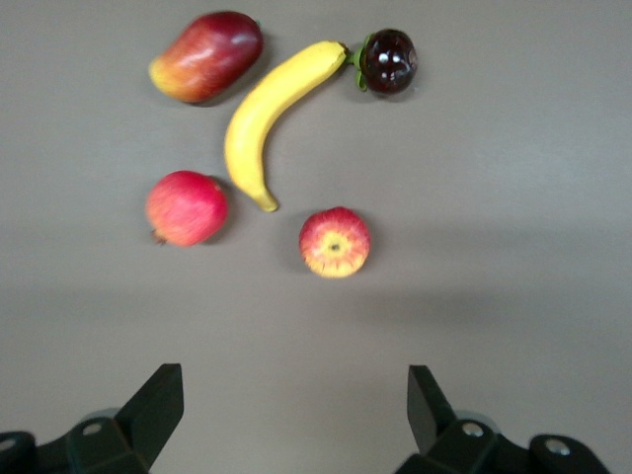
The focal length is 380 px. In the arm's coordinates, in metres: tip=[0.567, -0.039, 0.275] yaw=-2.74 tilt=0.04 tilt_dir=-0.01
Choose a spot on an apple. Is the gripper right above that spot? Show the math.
Apple: at (334, 237)
Where the gripper would land: (319, 276)
Error right in the picture ~ 0.018 m
Error up in the picture ~ 0.050 m
Picture right, in the arm's axes = (cos(yaw), sin(yaw)) = (cos(-2.74), sin(-2.74)) = (-0.920, -0.391)
Picture up, in the arm's axes = (-sin(yaw), cos(yaw)) = (0.391, -0.920)
Move = error right * picture right + error up * picture up = 0.018 * (-0.920, -0.391) + 0.050 * (0.391, -0.920) = (0.003, -0.053) m
New position = tip + move = (0.567, -0.039) + (0.003, -0.053) = (0.570, -0.092) m
Distance to move = sqrt(0.003**2 + (-0.053)**2) = 0.053 m
Lined up (within 0.02 m)? 0.053 >= 0.02, so no
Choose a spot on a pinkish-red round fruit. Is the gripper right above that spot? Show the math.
Pinkish-red round fruit: at (188, 204)
Where the gripper would land: (319, 276)
Error right in the picture ~ -0.124 m
Error up in the picture ~ 0.085 m
Picture right, in the arm's axes = (cos(yaw), sin(yaw)) = (cos(-2.74), sin(-2.74)) = (-0.920, -0.391)
Picture up, in the arm's axes = (-sin(yaw), cos(yaw)) = (0.391, -0.920)
Move = error right * picture right + error up * picture up = -0.124 * (-0.920, -0.391) + 0.085 * (0.391, -0.920) = (0.147, -0.030) m
New position = tip + move = (0.567, -0.039) + (0.147, -0.030) = (0.714, -0.069) m
Distance to move = sqrt(0.147**2 + (-0.030)**2) = 0.150 m
Lined up (within 0.02 m)? 0.150 >= 0.02, so no
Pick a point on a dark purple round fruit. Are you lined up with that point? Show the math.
Dark purple round fruit: at (389, 54)
Where the gripper would land: (319, 276)
Error right in the picture ~ 0.074 m
Error up in the picture ~ 0.224 m
Picture right, in the arm's axes = (cos(yaw), sin(yaw)) = (cos(-2.74), sin(-2.74)) = (-0.920, -0.391)
Picture up, in the arm's axes = (-sin(yaw), cos(yaw)) = (0.391, -0.920)
Move = error right * picture right + error up * picture up = 0.074 * (-0.920, -0.391) + 0.224 * (0.391, -0.920) = (0.020, -0.235) m
New position = tip + move = (0.567, -0.039) + (0.020, -0.235) = (0.587, -0.274) m
Distance to move = sqrt(0.020**2 + (-0.235)**2) = 0.236 m
Lined up (within 0.02 m)? 0.236 >= 0.02, so no
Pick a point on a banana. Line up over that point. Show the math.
Banana: at (314, 63)
Where the gripper would land: (319, 276)
Error right in the picture ~ 0.002 m
Error up in the picture ~ 0.224 m
Picture right, in the arm's axes = (cos(yaw), sin(yaw)) = (cos(-2.74), sin(-2.74)) = (-0.920, -0.391)
Picture up, in the arm's axes = (-sin(yaw), cos(yaw)) = (0.391, -0.920)
Move = error right * picture right + error up * picture up = 0.002 * (-0.920, -0.391) + 0.224 * (0.391, -0.920) = (0.086, -0.207) m
New position = tip + move = (0.567, -0.039) + (0.086, -0.207) = (0.653, -0.246) m
Distance to move = sqrt(0.086**2 + (-0.207)**2) = 0.224 m
Lined up before moving (within 0.02 m)? 0.224 >= 0.02, so no
